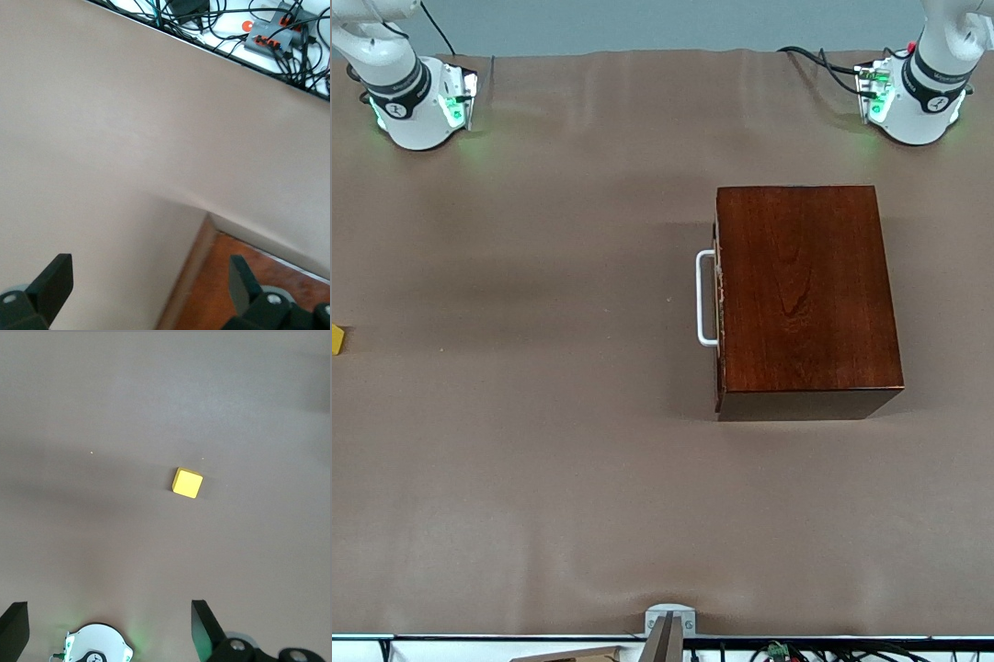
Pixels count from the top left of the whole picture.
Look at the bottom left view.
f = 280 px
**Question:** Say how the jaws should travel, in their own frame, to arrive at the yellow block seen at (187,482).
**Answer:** 137 mm right, 58 mm up, 421 mm forward.

